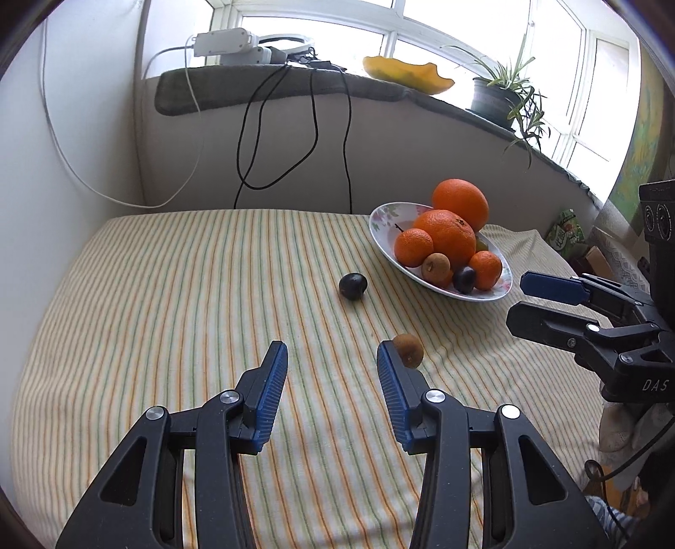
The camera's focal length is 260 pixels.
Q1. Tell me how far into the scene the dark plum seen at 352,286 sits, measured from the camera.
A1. 8.6 inches

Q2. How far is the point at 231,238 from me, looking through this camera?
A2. 10.2 inches

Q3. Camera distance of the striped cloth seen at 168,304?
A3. 7.3 inches

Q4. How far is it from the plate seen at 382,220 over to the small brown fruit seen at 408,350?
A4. 6.5 inches

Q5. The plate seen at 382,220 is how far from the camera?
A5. 11.3 inches

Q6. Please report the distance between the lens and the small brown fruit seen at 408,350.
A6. 6.7 inches

